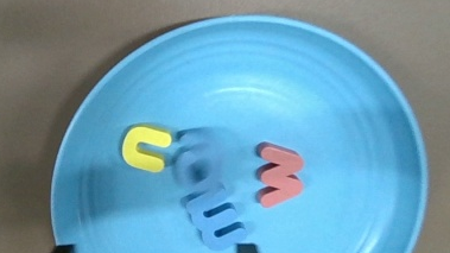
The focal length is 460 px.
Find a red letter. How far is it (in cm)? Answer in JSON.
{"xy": [281, 175], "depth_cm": 25.3}
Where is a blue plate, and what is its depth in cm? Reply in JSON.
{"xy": [338, 118], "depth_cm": 25.1}
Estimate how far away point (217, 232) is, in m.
0.262
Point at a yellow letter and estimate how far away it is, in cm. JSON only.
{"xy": [145, 147], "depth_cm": 24.8}
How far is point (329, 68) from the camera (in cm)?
24.0
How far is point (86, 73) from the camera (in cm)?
24.3
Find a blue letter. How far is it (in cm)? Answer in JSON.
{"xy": [219, 219], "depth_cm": 25.6}
